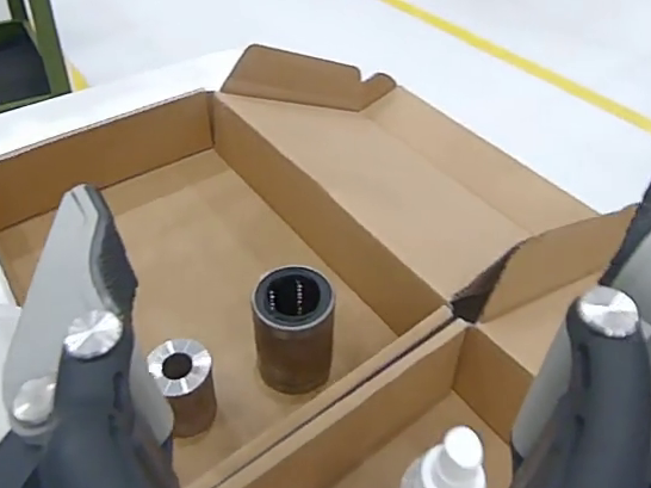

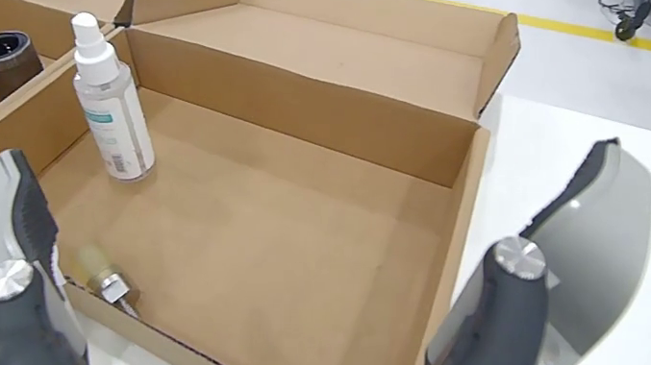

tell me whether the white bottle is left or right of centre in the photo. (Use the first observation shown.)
Right
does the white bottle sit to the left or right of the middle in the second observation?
Left
